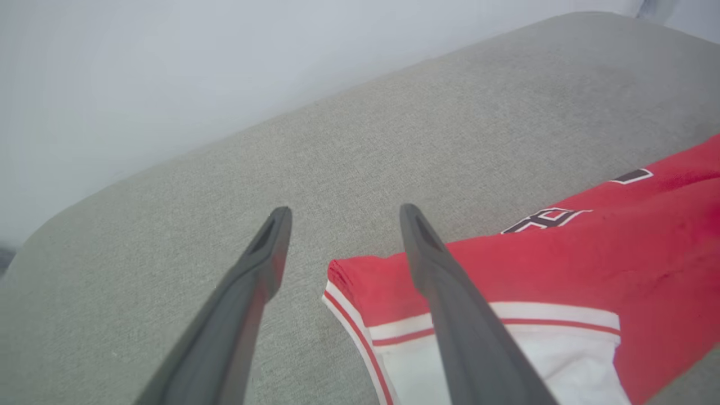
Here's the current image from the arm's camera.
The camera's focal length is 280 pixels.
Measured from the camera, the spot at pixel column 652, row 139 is 28.4 centimetres away.
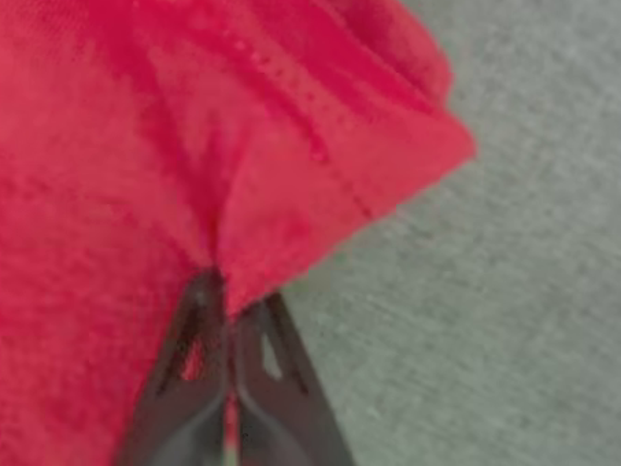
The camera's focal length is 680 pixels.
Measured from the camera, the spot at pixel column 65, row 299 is 10.1 centimetres away.
